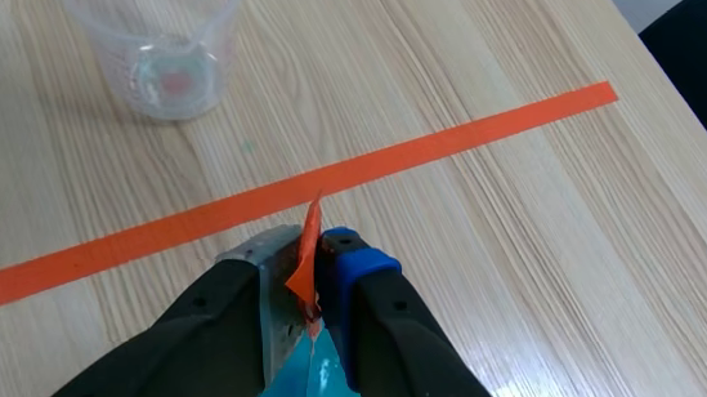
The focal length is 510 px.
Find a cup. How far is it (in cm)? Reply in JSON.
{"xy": [153, 5], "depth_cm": 36.0}
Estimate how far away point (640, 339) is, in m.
0.349
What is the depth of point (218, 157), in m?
0.329
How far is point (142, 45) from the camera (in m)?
0.249
